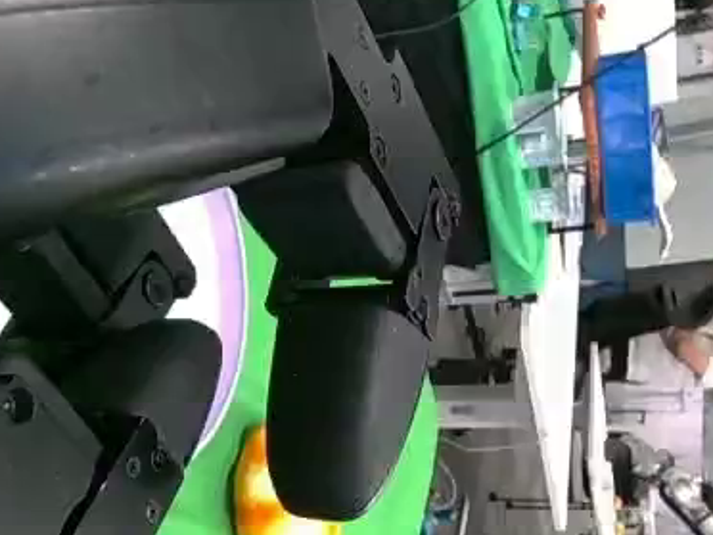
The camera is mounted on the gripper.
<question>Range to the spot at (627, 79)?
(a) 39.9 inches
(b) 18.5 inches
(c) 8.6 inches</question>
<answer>(a) 39.9 inches</answer>
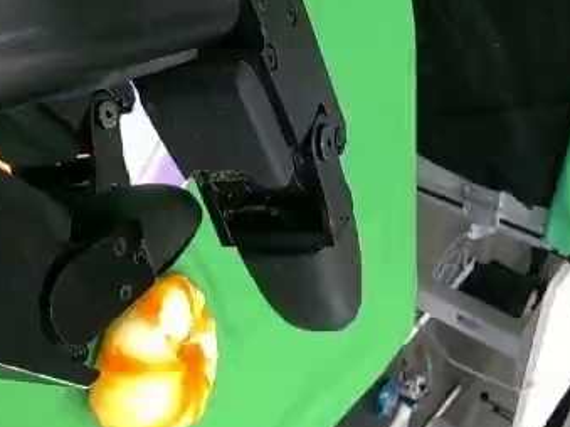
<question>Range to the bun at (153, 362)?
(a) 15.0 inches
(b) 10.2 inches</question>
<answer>(a) 15.0 inches</answer>
